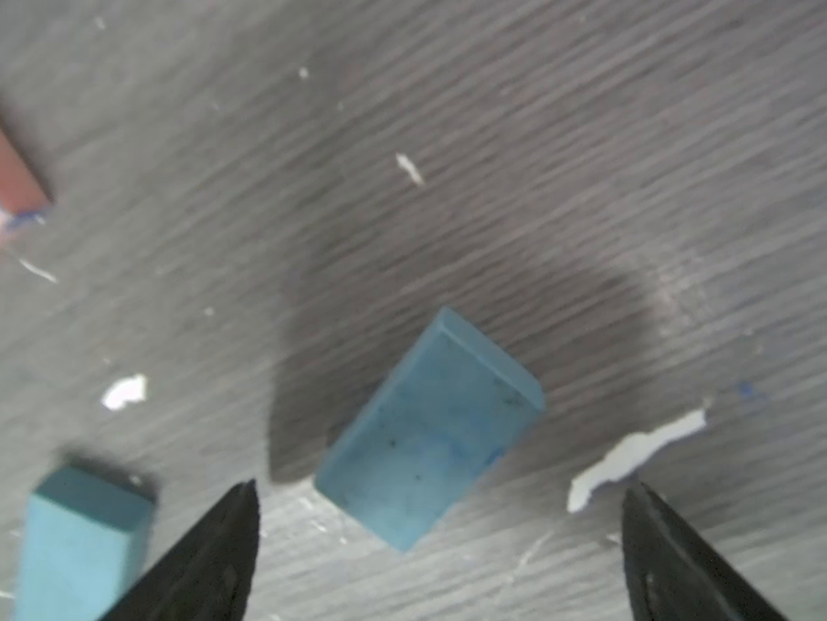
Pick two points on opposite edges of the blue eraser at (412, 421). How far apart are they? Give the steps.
Physical span: about 2.5 cm
Opposite edges: (375, 392), (479, 475)
Span in the image = sqrt((479 - 375)^2 + (475 - 392)^2) = 133 px
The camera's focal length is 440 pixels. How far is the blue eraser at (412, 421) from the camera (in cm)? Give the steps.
Depth = focal length * physical span / span in the image = 440 * 2.5 / 133 = 8.3 cm
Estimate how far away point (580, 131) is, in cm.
7.5
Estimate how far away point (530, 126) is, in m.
0.076
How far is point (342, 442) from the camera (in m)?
0.088
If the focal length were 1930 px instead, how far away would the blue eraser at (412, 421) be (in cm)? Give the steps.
Depth = focal length * physical span / span in the image = 1930 * 2.5 / 133 = 36.3 cm
